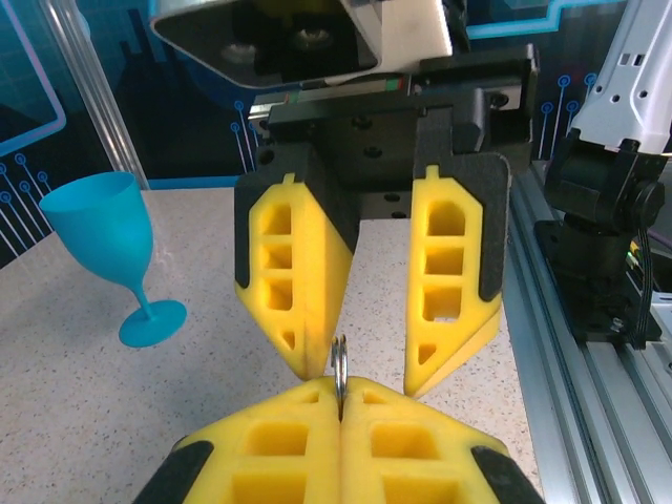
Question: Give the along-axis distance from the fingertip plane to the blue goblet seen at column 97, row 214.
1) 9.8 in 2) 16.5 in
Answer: 1) 9.8 in

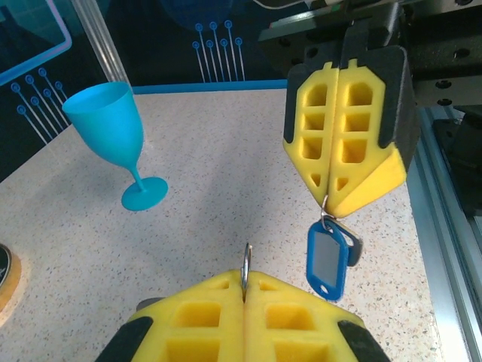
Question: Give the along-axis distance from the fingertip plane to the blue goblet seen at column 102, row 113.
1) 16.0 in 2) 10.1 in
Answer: 2) 10.1 in

